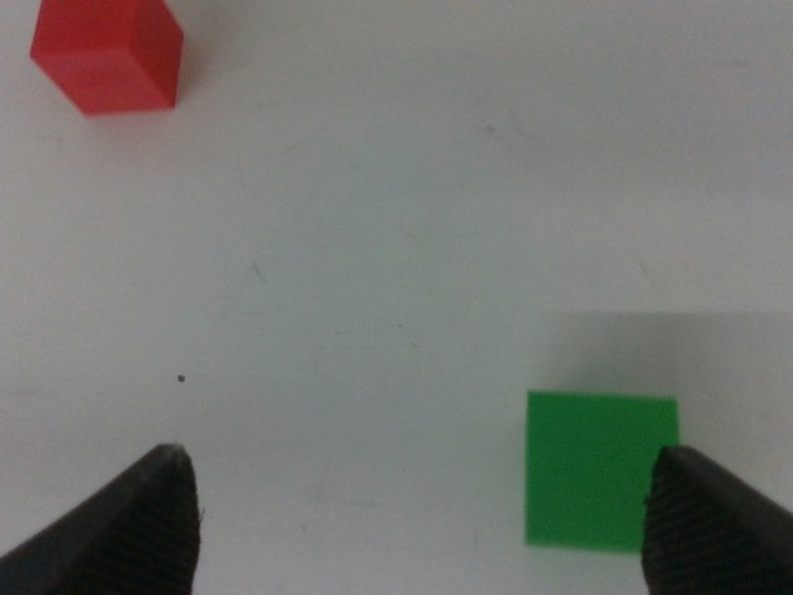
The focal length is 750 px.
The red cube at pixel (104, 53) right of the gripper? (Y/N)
N

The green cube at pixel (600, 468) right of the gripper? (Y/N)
Y

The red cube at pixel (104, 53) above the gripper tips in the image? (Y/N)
Y.

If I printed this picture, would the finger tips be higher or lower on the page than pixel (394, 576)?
Higher.

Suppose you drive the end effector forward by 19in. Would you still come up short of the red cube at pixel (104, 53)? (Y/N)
N

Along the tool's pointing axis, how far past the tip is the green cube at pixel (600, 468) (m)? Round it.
Approximately 0.12m.

